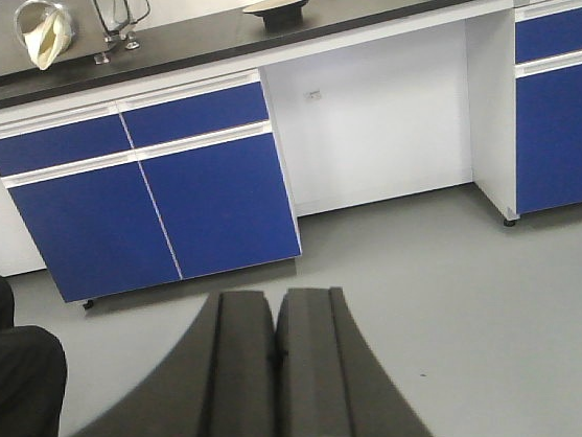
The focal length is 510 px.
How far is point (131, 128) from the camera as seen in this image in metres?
1.39

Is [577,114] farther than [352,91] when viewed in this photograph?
No

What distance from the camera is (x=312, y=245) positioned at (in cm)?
181.4

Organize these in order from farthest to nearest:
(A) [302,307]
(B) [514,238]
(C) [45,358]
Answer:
1. (B) [514,238]
2. (C) [45,358]
3. (A) [302,307]

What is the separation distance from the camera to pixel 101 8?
5.027 ft

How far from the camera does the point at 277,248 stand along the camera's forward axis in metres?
1.60

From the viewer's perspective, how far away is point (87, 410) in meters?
1.35

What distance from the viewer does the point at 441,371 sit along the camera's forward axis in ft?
4.07

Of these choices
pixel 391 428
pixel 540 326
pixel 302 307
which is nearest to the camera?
pixel 391 428

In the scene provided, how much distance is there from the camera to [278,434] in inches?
3.05

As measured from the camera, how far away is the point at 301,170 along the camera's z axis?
1.85 meters

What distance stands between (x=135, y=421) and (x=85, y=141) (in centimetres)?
145.4

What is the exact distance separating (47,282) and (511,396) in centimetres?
160.5

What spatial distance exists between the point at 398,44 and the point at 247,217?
74.3cm

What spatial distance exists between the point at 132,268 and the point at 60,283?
0.24m

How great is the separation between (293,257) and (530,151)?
0.75 meters

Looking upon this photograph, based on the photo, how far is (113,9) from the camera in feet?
5.39

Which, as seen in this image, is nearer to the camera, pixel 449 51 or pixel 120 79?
pixel 120 79

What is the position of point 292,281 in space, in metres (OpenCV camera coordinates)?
(0.003, 0.201, 1.654)

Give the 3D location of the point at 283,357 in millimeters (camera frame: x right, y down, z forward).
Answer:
(-1, 25, 95)

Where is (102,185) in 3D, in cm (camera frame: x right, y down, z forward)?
(-54.0, -9.4, 146.8)

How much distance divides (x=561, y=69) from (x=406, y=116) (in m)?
0.51

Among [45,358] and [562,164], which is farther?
[562,164]
